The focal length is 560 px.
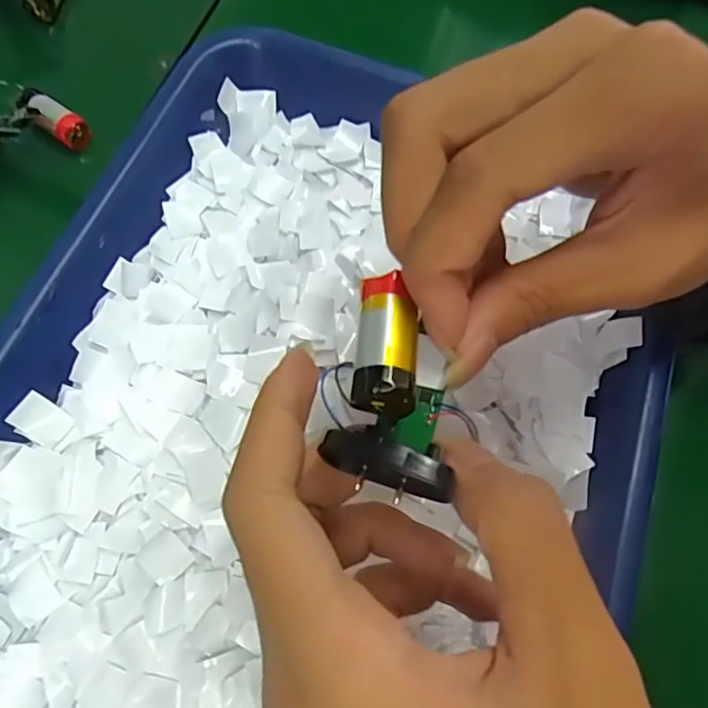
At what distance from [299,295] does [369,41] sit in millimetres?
340

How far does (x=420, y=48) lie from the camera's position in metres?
0.464

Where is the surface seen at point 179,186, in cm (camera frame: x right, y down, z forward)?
(-8.2, -7.9, 26.4)

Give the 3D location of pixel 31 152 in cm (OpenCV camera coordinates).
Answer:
(-17.2, -10.7, 29.8)

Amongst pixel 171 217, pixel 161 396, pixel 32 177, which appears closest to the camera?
pixel 161 396

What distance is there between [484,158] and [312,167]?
0.167 metres

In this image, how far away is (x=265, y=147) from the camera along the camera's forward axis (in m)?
0.282

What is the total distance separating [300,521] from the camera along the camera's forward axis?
0.117 metres

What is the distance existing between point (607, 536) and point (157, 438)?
17.5 centimetres

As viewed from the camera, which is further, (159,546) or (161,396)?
(161,396)

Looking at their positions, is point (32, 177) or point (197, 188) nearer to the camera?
point (197, 188)

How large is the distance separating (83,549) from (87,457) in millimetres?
34

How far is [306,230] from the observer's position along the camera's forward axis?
10.11 inches

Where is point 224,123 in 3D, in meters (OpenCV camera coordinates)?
(-0.066, -0.117, 0.285)

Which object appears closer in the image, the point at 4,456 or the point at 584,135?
the point at 584,135

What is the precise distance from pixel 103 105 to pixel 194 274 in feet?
0.667

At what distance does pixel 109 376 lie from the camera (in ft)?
0.763

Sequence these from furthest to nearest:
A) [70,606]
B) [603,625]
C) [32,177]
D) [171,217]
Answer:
1. [32,177]
2. [171,217]
3. [70,606]
4. [603,625]

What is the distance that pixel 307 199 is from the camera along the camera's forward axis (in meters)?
0.266

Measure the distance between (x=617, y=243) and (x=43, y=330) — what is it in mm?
207

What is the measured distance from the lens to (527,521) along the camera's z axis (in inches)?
4.67

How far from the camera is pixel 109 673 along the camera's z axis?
0.188m

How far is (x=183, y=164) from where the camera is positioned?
268 millimetres
